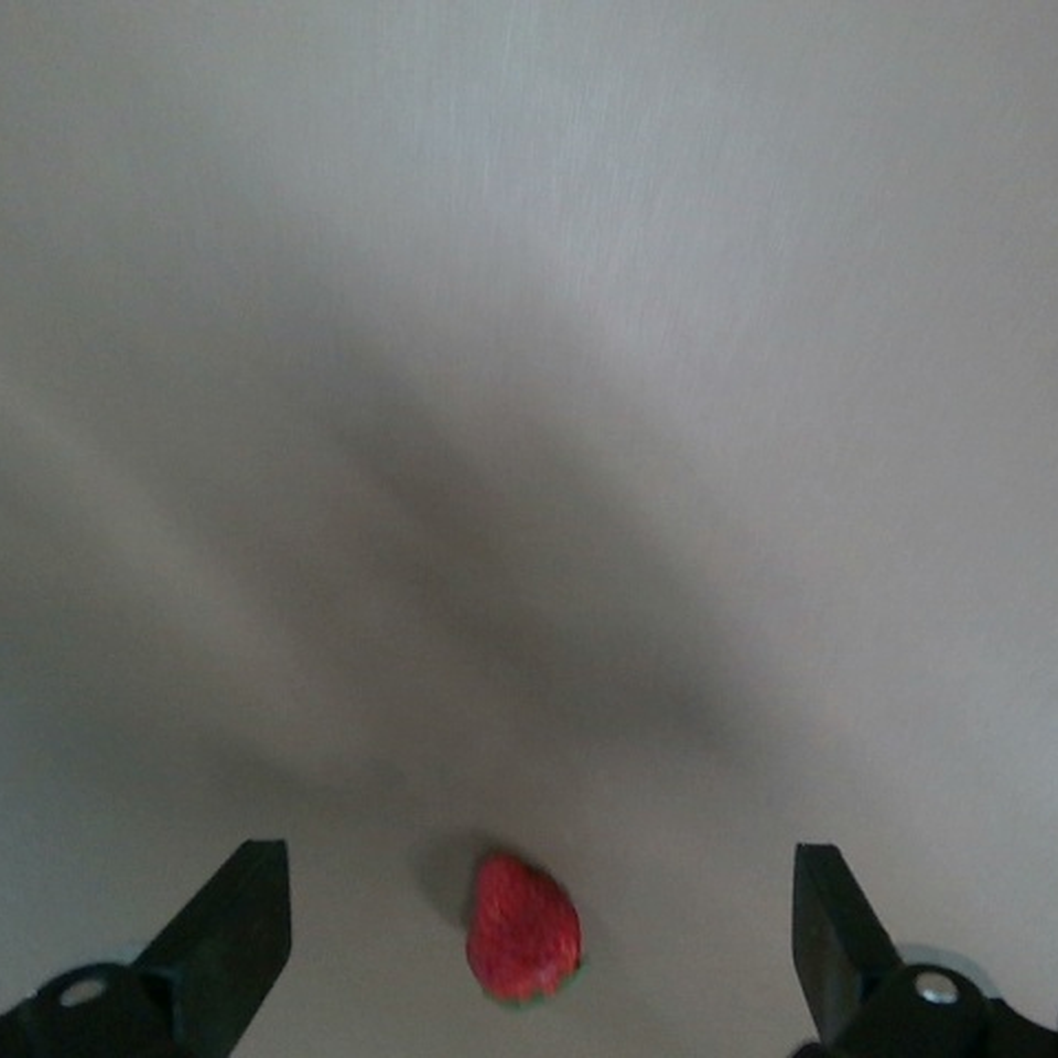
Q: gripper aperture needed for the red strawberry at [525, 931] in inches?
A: 1.2
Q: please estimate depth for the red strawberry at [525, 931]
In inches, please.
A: 8.9
